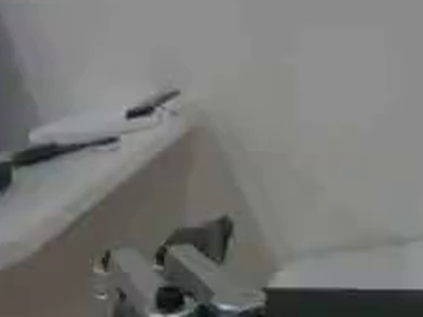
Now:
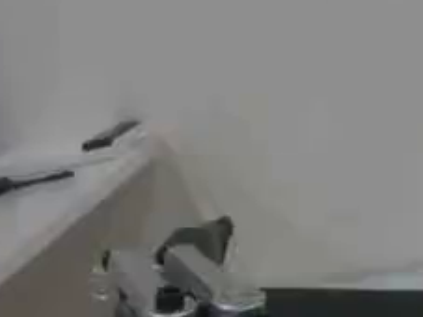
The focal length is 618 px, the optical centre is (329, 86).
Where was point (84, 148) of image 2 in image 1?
[128, 115]
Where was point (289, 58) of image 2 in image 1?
[324, 28]
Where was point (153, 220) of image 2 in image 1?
[194, 186]
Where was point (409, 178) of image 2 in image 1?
out of view
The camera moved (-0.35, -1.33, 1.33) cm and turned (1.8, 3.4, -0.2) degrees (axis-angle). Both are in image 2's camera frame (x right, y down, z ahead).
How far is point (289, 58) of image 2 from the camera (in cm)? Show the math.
In image 1: (324, 28)
Lens distortion: small
Corrected for the turn = (324, 28) rotated by (-1.8, -3.4, 0.2) degrees = (287, 47)
Parallax in y = 47 - 58 = -11 px
Pixels from centre = 47 - 86 = -39 px
Depth = (focal length · move down - pixels from centre · move ahead) / parallax = (618 · (-1.33) - (-39) · 1.33) / (-11) = (-821.94 - (-51.87)) / (-11) = -770.07 / (-11) = 70.0 cm
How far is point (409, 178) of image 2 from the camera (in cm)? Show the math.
In image 1: out of view, so can't triangulate
Depth by eye ≈ 68.7 cm
